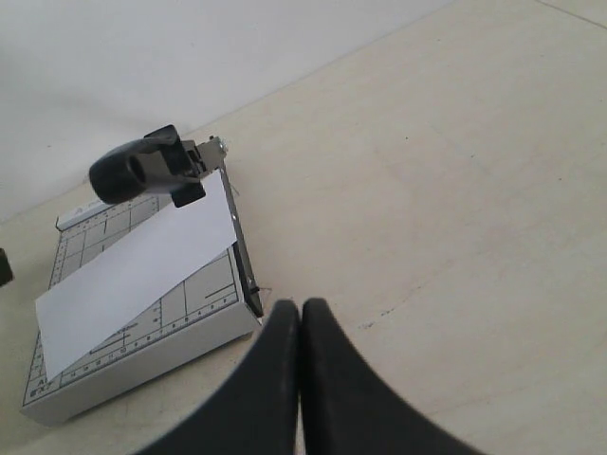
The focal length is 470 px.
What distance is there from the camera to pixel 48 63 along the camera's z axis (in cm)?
53.4

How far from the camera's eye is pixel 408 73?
522 millimetres

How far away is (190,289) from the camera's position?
1.150ft

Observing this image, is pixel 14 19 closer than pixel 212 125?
Yes

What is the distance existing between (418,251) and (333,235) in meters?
0.075

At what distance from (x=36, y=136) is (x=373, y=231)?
1.472 ft

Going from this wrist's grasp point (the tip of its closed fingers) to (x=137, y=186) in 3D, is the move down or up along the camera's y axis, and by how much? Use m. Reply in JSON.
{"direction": "up", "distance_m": 0.040}

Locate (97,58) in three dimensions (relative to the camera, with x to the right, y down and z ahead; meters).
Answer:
(-0.235, -0.172, 0.542)

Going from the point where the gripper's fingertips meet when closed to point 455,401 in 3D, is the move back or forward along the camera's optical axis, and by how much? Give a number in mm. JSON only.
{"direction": "forward", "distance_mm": 141}

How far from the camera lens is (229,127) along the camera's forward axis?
0.592 metres

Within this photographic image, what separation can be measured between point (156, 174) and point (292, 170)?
27.0 cm

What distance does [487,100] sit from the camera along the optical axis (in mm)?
436

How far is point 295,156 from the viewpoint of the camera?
489 mm

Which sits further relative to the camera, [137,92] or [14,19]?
[137,92]

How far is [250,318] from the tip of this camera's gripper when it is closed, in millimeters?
221

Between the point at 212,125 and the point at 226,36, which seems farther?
the point at 212,125

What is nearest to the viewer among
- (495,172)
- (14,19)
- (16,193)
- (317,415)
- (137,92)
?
(317,415)

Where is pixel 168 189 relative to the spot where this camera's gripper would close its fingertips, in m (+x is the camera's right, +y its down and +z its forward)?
(-0.068, -0.042, 0.119)

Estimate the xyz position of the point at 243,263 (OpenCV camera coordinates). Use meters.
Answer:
(-0.044, 0.042, 0.354)

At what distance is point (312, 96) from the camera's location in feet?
1.863

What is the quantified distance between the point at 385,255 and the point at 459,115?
170mm

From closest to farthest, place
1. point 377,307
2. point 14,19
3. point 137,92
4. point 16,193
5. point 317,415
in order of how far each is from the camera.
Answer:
point 317,415 < point 377,307 < point 14,19 < point 137,92 < point 16,193

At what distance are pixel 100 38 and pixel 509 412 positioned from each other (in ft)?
1.741

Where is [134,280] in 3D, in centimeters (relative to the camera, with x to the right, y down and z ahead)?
(-13.7, 5.9, 38.3)

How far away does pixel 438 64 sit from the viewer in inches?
20.13

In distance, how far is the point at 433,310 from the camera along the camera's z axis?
0.305m

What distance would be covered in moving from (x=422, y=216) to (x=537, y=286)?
9.9 cm
